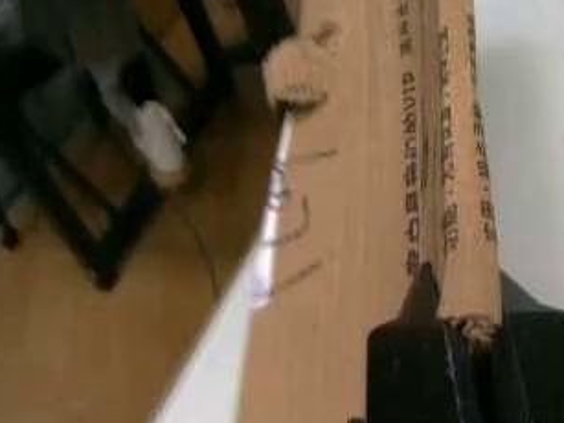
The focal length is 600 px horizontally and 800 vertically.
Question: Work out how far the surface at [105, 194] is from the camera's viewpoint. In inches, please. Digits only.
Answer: 80.4

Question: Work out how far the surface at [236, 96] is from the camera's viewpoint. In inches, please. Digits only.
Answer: 85.5

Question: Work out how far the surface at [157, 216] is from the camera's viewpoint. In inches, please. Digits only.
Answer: 75.7

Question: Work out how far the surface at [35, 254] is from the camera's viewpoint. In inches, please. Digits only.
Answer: 83.3

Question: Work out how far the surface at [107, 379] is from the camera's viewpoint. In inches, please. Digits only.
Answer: 61.5

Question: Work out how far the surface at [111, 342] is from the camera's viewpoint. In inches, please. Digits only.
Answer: 64.9

